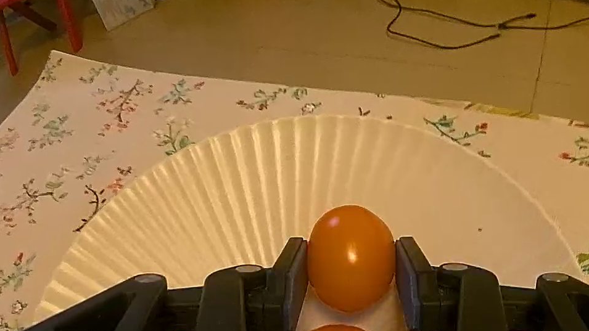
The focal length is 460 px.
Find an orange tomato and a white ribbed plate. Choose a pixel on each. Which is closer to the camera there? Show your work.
Orange tomato: at (352, 246), depth ≈ 13.6 cm
White ribbed plate: at (229, 200), depth ≈ 19.8 cm
Compare the depths: 13.6 < 19.8
Closer: orange tomato
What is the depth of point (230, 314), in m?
0.078
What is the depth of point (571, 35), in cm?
82.6
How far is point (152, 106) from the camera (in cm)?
31.2
